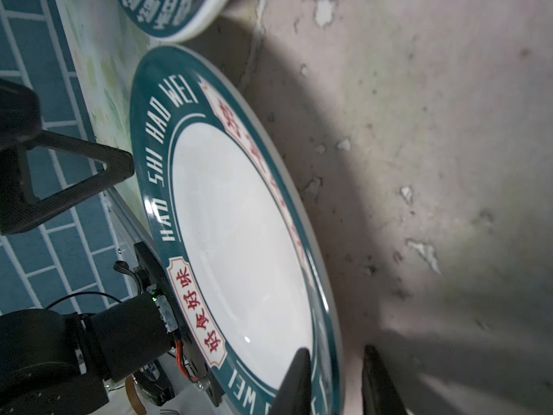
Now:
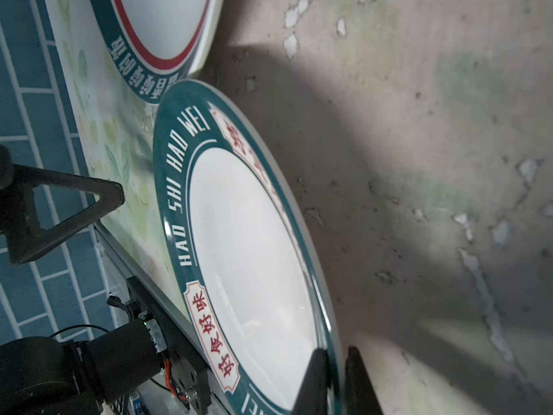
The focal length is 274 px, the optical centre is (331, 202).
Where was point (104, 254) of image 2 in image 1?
[112, 209]
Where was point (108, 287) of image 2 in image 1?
[117, 243]
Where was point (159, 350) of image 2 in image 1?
[169, 329]
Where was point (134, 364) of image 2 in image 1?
[142, 345]
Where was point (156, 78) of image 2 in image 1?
out of view
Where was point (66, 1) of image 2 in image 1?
out of view
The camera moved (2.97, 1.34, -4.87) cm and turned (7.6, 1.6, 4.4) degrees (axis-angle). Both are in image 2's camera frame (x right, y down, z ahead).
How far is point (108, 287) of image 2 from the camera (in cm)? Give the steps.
In image 1: (117, 243)
Lens distortion: small, but non-square pixels can throw off triangulation
Depth by eye ≈ 52.9 cm
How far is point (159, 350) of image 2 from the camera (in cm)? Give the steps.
In image 1: (169, 329)
Lens distortion: small, but non-square pixels can throw off triangulation
Depth by eye ≈ 28.5 cm
